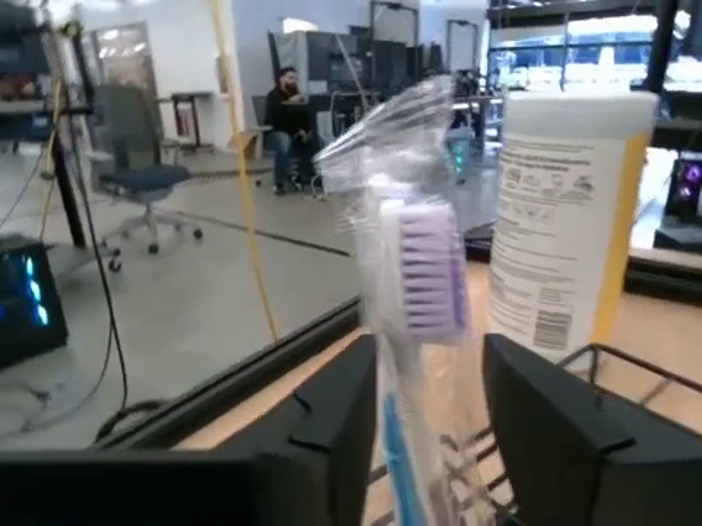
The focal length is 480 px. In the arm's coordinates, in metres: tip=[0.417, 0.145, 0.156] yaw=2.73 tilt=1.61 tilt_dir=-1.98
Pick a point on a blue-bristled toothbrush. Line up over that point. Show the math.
Blue-bristled toothbrush: at (420, 313)
Where the gripper would land: (427, 350)
Gap right in the picture: about -0.001 m
Gap up in the picture: about -0.003 m
Picture right, in the arm's axes = (cos(yaw), sin(yaw)) = (cos(2.73), sin(2.73)) = (-0.916, 0.400)
Picture up, in the arm's axes = (-sin(yaw), cos(yaw)) = (-0.400, -0.916)
Move = gap right * picture right + gap up * picture up = -0.001 * (-0.916, 0.400) + (-0.003) * (-0.400, -0.916) = (0.002, 0.002) m
Goal = tip + move = (0.417, 0.145) + (0.002, 0.002) = (0.419, 0.147) m
Distance to move = sqrt(0.002^2 + 0.002^2) = 0.003 m
Lined up before moving (within 0.02 m)? 0.003 < 0.02, so yes
